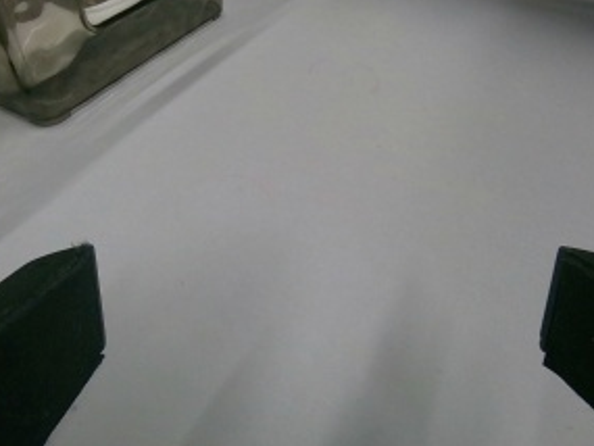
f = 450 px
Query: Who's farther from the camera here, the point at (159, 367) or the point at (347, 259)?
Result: That would be the point at (347, 259).
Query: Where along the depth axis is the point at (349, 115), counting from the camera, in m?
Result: Approximately 0.234 m.
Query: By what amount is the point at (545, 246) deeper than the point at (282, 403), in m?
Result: Close to 0.055 m.
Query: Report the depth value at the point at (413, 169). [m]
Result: 0.211 m from the camera.
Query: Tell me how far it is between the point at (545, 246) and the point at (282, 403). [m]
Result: Roughly 0.128 m in a straight line.
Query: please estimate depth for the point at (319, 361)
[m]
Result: 0.144 m, roughly.
